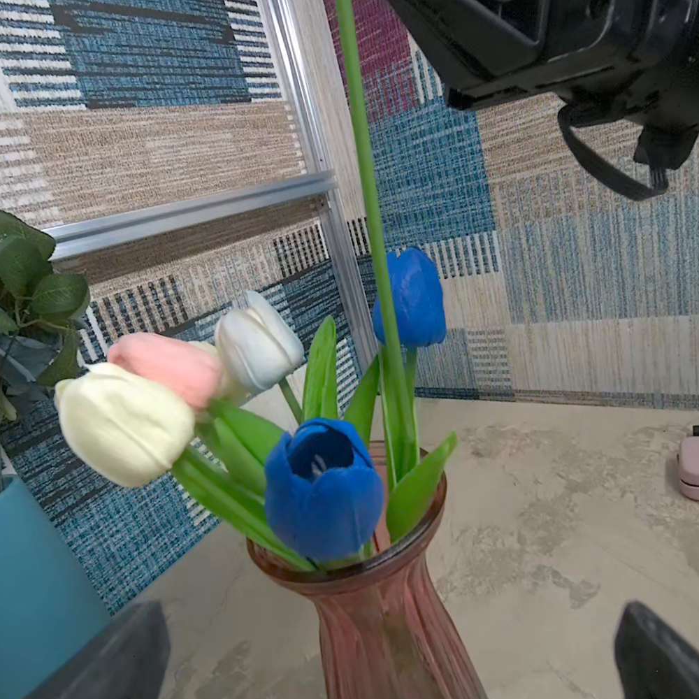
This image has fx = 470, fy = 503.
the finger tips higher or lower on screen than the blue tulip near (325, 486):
lower
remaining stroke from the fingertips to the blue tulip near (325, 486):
3.3 centimetres
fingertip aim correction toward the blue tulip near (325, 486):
left: 1.4 centimetres / up: 0.7 centimetres
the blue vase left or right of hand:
left
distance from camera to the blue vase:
34.5 centimetres
